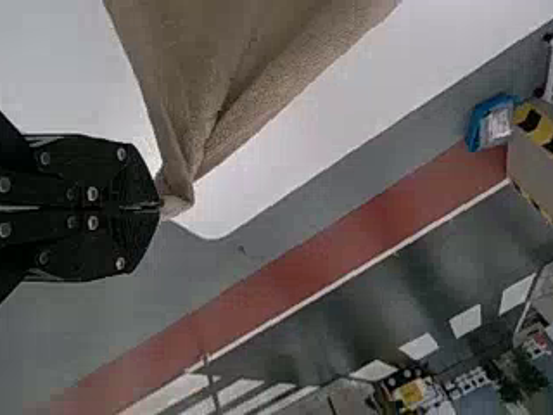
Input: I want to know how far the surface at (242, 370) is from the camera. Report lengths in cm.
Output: 395.6cm.
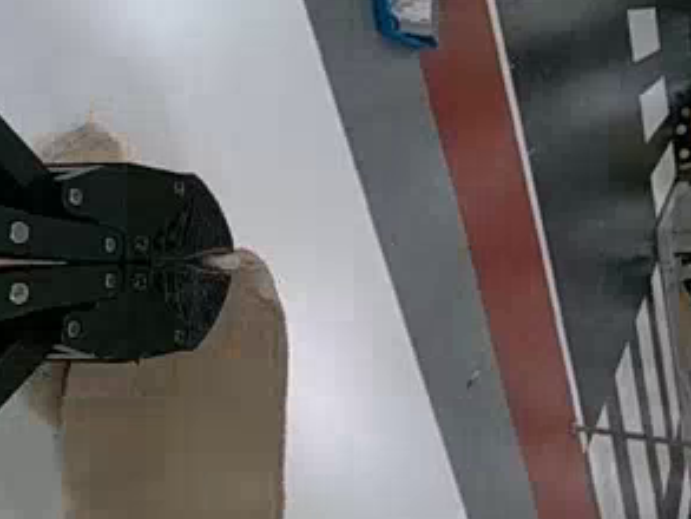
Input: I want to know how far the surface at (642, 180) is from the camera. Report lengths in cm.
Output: 535.9cm.
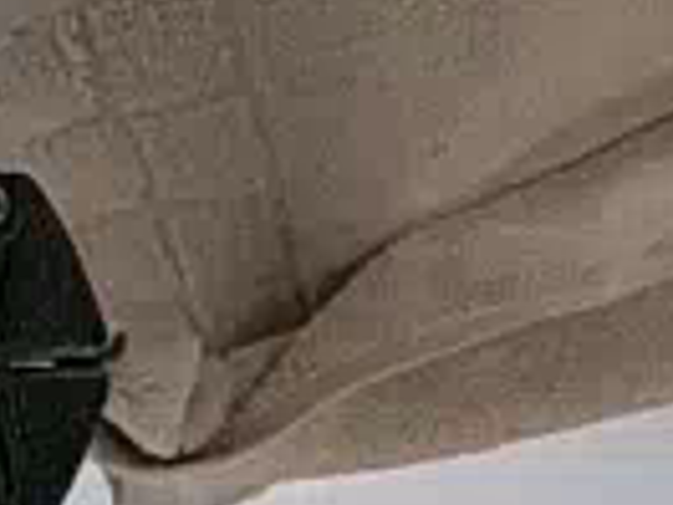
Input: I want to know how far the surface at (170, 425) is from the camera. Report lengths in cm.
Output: 33.4cm.
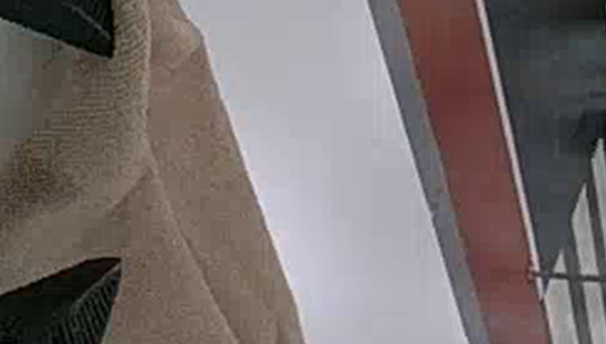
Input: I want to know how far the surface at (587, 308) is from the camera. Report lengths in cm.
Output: 450.3cm.
